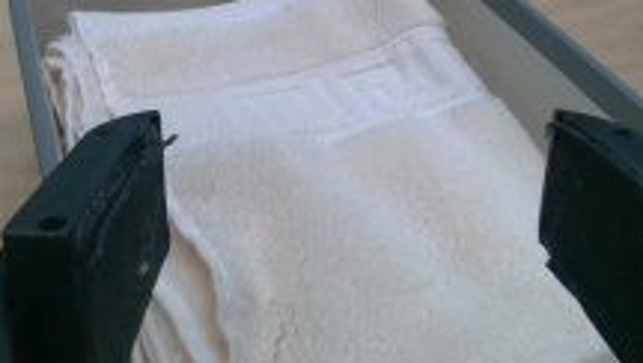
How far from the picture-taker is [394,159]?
240mm

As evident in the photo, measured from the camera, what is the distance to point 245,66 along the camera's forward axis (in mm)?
263

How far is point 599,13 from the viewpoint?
1.419ft

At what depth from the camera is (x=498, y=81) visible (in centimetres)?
28.2

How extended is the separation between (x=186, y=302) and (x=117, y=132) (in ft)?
0.337

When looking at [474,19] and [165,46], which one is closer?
[165,46]

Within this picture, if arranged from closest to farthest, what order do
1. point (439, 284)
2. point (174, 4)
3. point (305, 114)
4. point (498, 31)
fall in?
point (439, 284) < point (305, 114) < point (498, 31) < point (174, 4)

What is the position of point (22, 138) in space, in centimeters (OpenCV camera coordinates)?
(-14.4, -2.1, 30.4)

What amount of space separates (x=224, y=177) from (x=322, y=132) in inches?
1.78

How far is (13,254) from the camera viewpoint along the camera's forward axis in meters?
0.067

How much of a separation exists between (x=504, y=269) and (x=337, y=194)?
0.059 m

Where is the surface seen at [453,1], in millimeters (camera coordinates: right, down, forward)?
(61, -84, 296)

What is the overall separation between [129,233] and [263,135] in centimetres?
15.6

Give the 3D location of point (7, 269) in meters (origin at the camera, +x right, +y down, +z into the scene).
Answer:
(-0.033, 0.009, 0.067)

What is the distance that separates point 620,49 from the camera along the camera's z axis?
40.6 cm

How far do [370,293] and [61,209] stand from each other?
14.3 cm

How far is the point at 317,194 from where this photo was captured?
222mm

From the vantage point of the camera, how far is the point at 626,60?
1.309 feet

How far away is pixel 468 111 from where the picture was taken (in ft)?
0.849

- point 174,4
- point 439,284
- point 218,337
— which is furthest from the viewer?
point 174,4

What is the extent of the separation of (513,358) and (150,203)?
14.1cm

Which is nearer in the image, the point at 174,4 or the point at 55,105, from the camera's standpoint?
the point at 55,105
